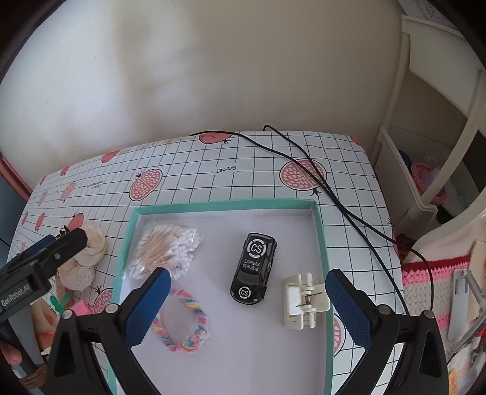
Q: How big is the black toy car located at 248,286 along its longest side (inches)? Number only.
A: 2.7
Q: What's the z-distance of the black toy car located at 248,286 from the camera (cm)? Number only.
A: 16.5
